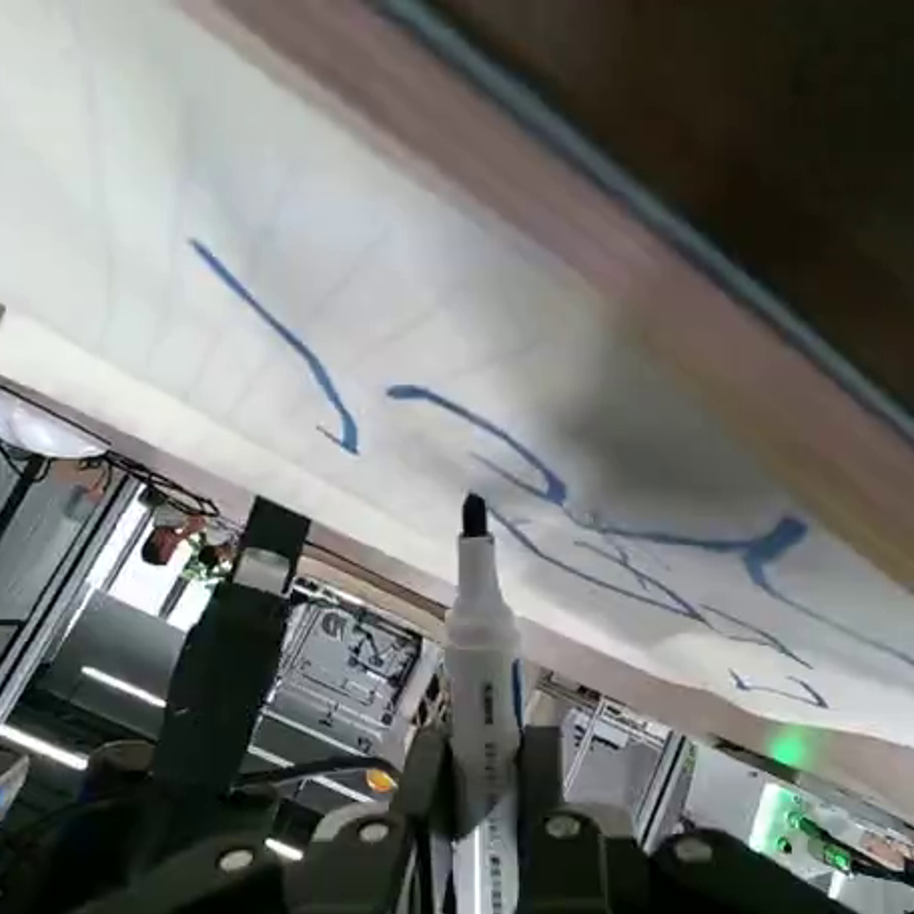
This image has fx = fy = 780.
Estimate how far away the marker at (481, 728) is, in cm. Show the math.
Physical size: about 1.2 cm
Edge pixels: (451, 729), (519, 727)
Size in the image = sqrt((519 - 451)^2 + (729 - 727)^2) = 68 px
Distance from the camera = focal length * physical size / size in the image = 780 * 1.2 / 68 = 13.8 cm
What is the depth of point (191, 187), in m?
0.069
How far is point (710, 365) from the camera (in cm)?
6.3
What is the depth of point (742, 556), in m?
0.102
